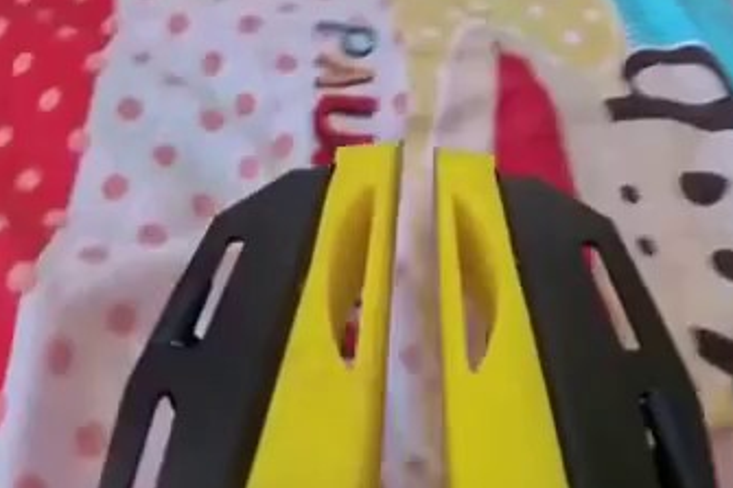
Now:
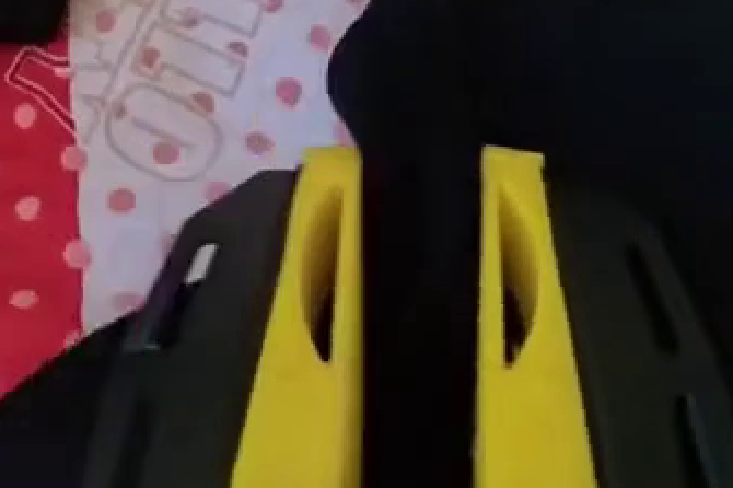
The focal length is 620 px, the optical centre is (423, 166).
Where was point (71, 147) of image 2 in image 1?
out of view
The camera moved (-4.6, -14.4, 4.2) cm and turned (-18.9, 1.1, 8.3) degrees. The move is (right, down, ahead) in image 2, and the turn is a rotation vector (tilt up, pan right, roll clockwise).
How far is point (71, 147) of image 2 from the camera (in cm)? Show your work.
Same point in image 1: out of view, so can't triangulate
Estimated depth: about 18.7 cm
